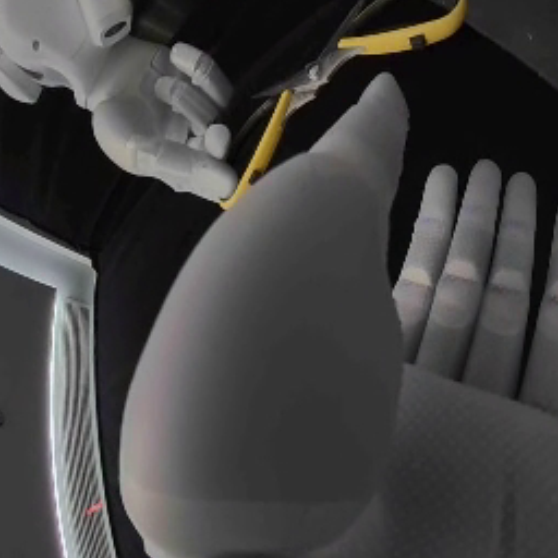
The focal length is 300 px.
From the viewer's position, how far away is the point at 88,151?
1.208 m

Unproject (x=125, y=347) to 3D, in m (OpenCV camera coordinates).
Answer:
(-0.678, 0.254, 1.234)

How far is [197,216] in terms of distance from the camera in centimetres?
98.4

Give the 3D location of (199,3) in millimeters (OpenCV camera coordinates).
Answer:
(-353, -827, 932)

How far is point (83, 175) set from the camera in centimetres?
129.4

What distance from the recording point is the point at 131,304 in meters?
1.246

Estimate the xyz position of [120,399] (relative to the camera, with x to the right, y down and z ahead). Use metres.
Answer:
(-0.698, 0.433, 1.201)

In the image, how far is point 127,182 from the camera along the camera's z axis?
4.483ft

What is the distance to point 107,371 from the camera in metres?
1.352

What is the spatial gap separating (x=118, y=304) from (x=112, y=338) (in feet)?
0.468

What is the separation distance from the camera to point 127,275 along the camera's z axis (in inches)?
52.21

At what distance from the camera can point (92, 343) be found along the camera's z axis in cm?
152.8

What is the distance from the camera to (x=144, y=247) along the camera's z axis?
123.8 cm
